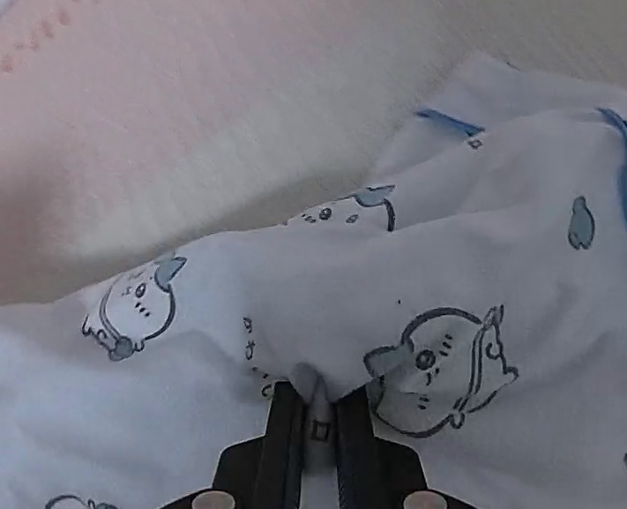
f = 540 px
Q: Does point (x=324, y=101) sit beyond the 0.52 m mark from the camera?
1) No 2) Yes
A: 1
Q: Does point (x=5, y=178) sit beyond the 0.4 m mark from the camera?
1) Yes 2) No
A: 2
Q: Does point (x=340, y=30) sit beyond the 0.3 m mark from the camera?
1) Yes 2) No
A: 2
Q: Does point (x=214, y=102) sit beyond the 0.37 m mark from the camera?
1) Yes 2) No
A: 2
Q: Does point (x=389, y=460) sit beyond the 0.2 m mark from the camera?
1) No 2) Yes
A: 1
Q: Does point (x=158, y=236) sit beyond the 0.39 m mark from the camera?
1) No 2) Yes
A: 1
